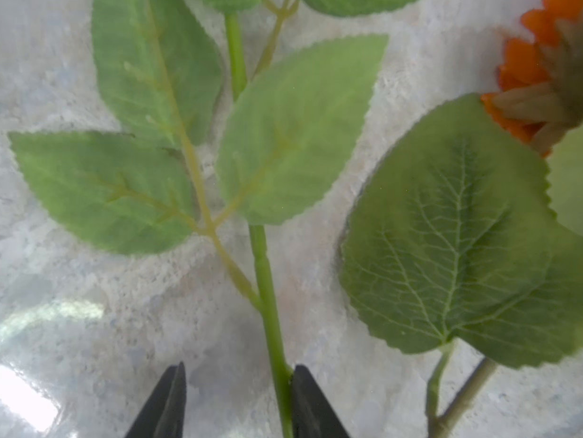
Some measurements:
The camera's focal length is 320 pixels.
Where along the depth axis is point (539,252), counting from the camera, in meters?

0.113 m

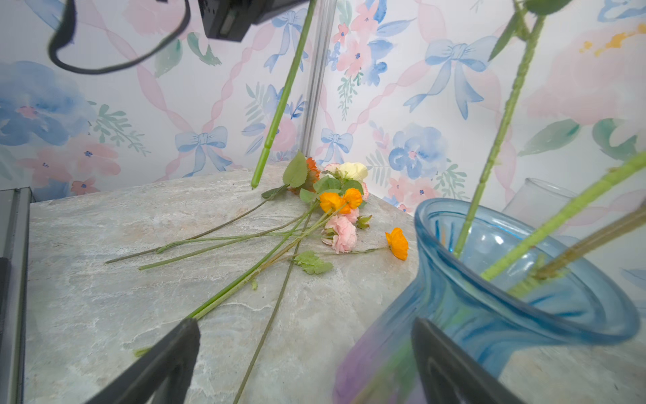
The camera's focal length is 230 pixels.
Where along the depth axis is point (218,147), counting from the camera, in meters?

0.669 m

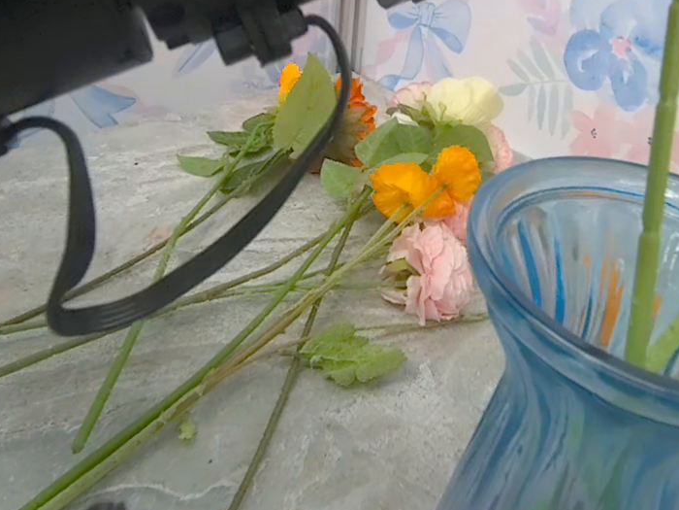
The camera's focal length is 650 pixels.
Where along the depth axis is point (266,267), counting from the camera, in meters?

0.499 m

